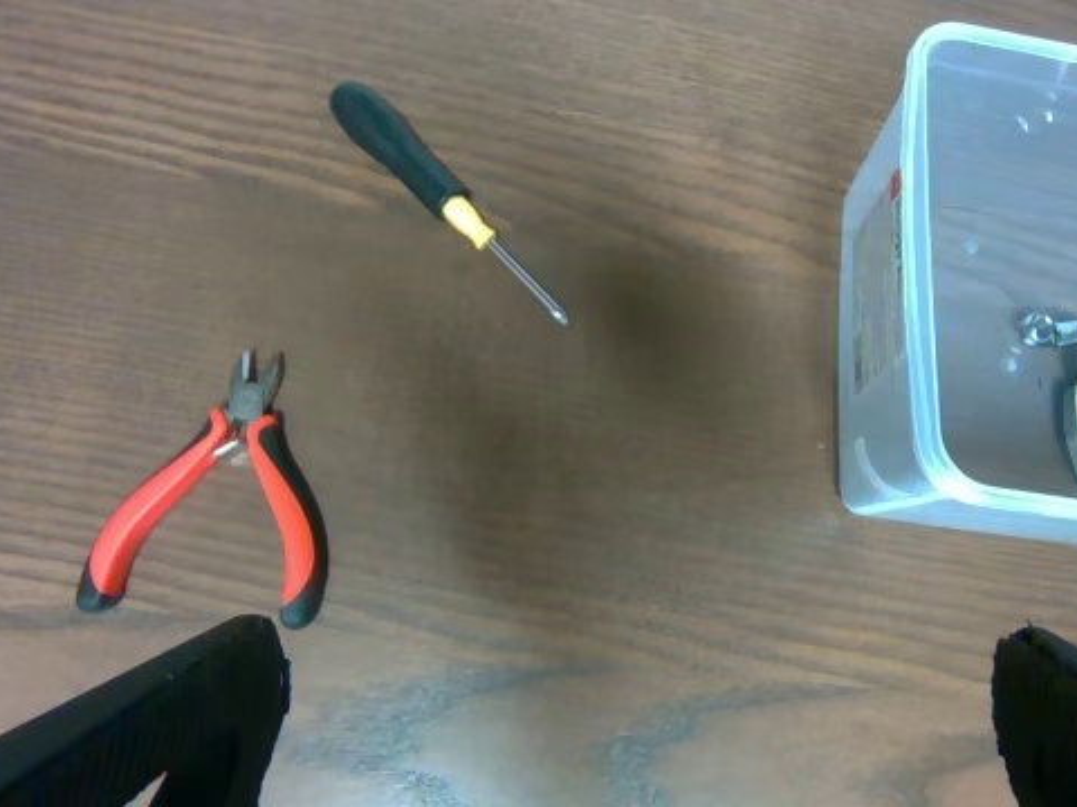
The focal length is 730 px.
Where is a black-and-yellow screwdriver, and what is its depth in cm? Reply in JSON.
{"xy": [380, 131], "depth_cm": 32.9}
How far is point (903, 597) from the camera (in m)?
0.303
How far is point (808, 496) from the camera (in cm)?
31.1
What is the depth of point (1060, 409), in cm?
34.1
